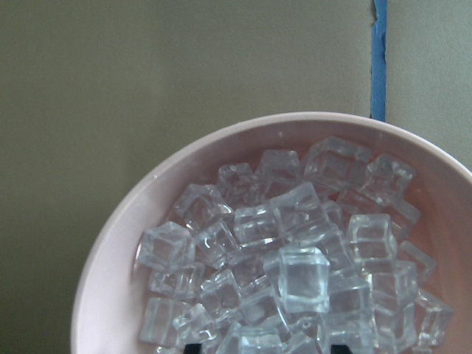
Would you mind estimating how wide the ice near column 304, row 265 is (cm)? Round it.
2 cm.
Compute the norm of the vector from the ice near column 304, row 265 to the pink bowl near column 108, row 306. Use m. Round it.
0.10 m.
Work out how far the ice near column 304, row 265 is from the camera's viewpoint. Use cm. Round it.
16 cm.
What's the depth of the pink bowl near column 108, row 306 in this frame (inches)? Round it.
7 in.
